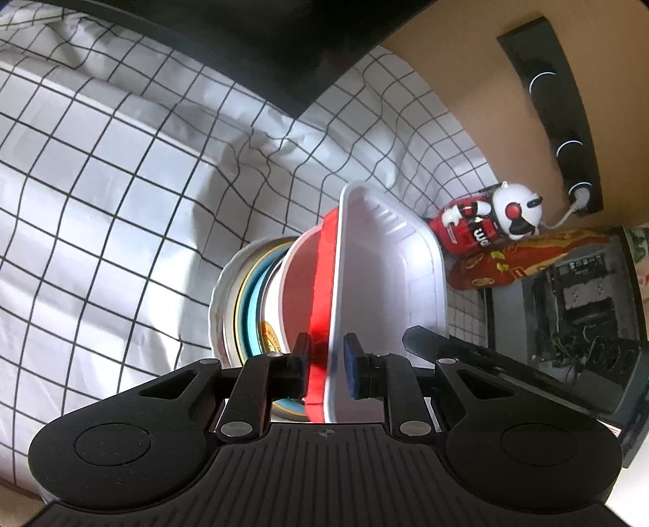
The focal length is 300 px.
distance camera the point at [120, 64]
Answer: Close to 0.216 meters.
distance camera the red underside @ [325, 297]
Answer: Close to 0.148 meters.
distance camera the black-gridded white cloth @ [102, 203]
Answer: Close to 0.192 meters.
